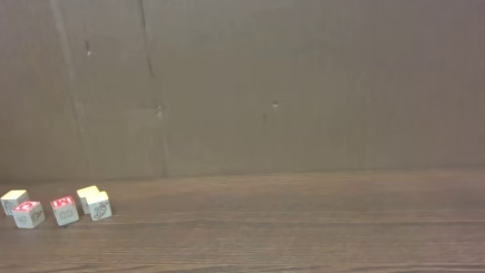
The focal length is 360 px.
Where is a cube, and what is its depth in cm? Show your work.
Pixel: (28, 215)
Endpoints: (14, 219), (43, 210)
Size in pixels = √((43 − 14)² + (219 − 210)²) = 30 px
True size ≈ 4.3 cm
Distance from the camera = focal length × true size / size in pixels = 360 × 4.3 / 30 = 51.6 cm
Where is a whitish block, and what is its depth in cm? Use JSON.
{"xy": [16, 196], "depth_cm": 56.3}
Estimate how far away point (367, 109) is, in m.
0.550
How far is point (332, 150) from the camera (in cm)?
58.6
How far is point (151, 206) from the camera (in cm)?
55.8
